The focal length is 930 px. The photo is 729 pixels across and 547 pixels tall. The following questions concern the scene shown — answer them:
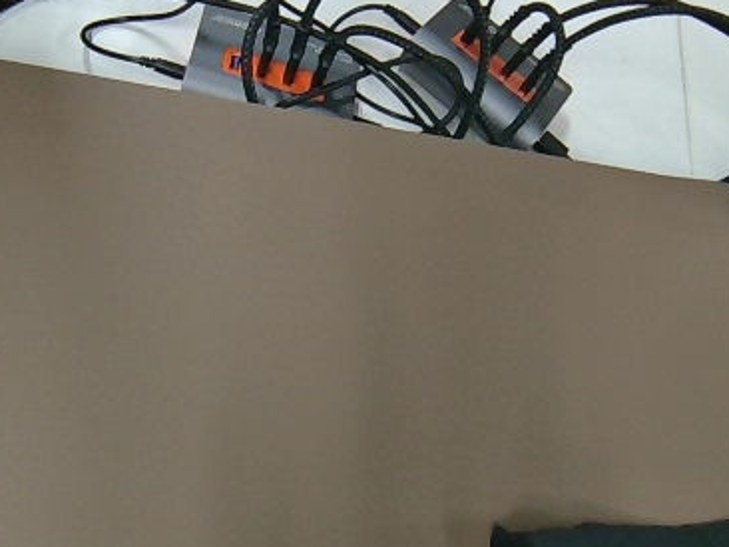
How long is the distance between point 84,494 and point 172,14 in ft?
0.907

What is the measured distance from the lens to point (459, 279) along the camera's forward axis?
44.7cm

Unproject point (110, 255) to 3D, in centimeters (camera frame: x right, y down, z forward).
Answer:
(-11.0, -0.8, 39.7)

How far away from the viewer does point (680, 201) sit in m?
0.505

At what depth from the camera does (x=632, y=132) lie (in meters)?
0.620

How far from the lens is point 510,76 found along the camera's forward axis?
1.840 ft

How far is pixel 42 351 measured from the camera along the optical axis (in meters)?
0.373

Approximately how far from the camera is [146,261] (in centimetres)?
40.1

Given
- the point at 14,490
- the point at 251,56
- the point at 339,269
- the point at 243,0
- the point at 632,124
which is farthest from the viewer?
the point at 632,124

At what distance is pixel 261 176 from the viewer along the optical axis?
433 mm

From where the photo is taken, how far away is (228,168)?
1.406 feet

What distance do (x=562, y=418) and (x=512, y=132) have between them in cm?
16.3

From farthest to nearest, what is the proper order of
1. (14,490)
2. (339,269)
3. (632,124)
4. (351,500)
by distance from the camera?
(632,124), (339,269), (351,500), (14,490)

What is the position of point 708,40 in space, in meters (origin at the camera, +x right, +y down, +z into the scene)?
(0.239, -0.162, 0.681)

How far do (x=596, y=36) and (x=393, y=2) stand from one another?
6.01 inches

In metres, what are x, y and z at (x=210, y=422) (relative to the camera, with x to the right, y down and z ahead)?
(-0.065, 0.063, 0.383)

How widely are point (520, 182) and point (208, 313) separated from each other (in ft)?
0.580

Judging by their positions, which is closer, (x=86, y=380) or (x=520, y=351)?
(x=86, y=380)

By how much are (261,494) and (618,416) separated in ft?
0.587

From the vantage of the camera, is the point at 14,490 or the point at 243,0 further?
the point at 243,0

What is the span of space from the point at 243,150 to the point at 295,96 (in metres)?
0.074

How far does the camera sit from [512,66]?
1.819 ft
